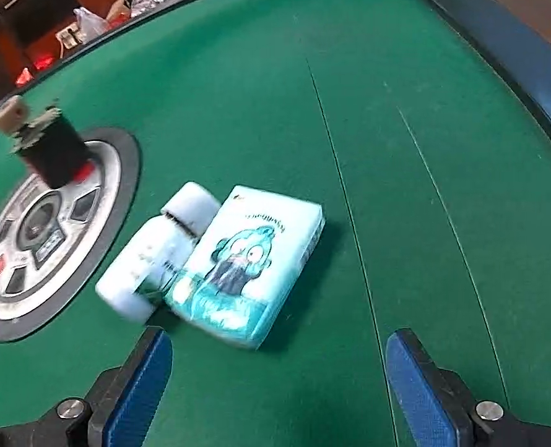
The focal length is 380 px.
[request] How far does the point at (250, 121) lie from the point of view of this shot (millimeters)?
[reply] 277 millimeters.
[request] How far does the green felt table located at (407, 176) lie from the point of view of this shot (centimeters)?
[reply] Roughly 20.4 centimeters.
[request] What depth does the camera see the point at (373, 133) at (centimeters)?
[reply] Around 23.1 centimeters.
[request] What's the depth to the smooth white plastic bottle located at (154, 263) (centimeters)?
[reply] The camera is 18.9 centimeters from the smooth white plastic bottle located at (154, 263).
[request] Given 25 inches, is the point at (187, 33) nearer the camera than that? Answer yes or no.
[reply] yes
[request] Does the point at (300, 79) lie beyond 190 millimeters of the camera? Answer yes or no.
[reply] yes
